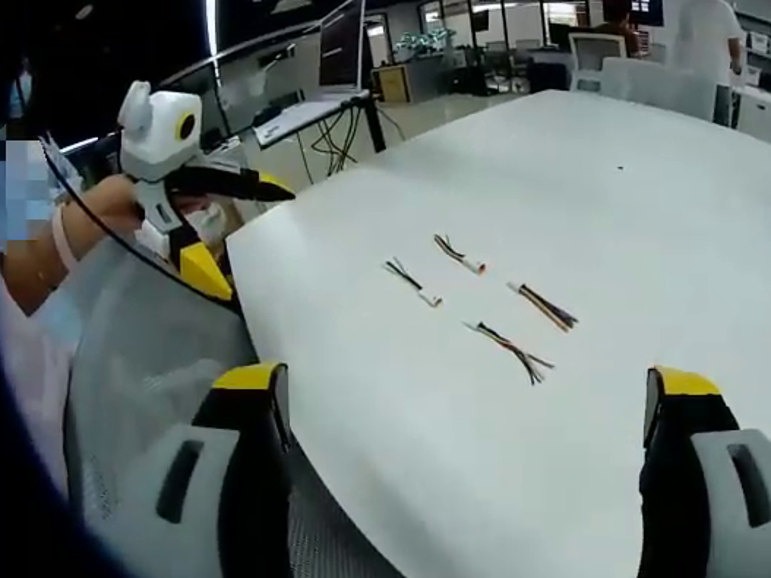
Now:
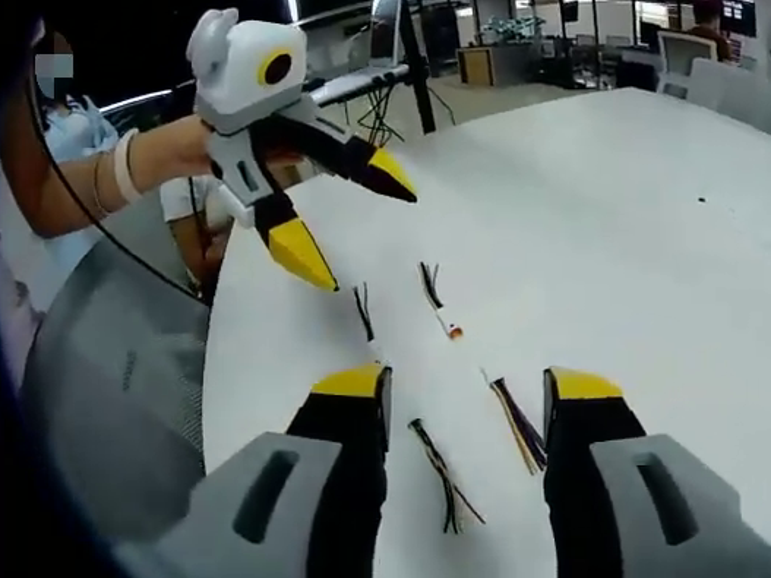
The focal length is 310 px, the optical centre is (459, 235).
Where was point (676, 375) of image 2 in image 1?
[630, 265]
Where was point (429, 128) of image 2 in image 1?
[380, 146]
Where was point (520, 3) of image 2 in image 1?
[430, 17]
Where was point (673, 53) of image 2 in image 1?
[584, 52]
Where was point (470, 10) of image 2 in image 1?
[381, 29]
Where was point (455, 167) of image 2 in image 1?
[426, 170]
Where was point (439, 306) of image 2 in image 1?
[462, 257]
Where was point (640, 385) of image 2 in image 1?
[609, 273]
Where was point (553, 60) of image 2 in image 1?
[466, 70]
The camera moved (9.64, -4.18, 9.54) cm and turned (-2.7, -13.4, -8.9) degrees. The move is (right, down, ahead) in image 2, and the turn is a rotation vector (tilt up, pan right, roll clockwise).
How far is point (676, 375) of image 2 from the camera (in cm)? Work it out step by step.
Match in image 1: (630, 265)
Lens distortion: too large to triangulate
Estimated depth ≈ 15.5 cm
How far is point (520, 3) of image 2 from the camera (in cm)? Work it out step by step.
Match in image 1: (430, 17)
Lens distortion: too large to triangulate
Estimated depth ≈ 438.1 cm
